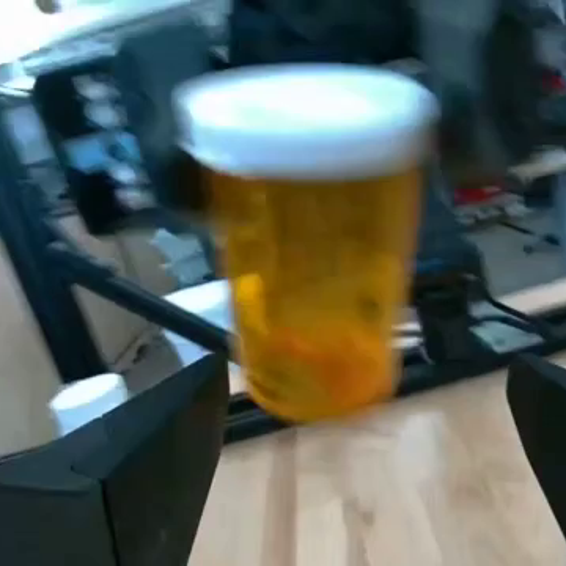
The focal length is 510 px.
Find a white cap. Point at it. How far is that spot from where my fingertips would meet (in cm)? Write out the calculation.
Where the fingertips would meet: at (367, 372), depth ≈ 10.9 cm
White cap: at (93, 395), depth ≈ 36.7 cm
Ahead = object depth − fingertip depth = 36.7 − 10.9 = 25.8 cm
Right of the fingertips ≈ -17.4 cm
Down from the fingertips ≈ 6.1 cm
Total distance = √(ahead² + right² + down²) = √(25.8² + (-17.4)² + 6.1²) = 31.7 cm
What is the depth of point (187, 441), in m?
0.082
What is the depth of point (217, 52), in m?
0.155
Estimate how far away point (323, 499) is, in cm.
39.0
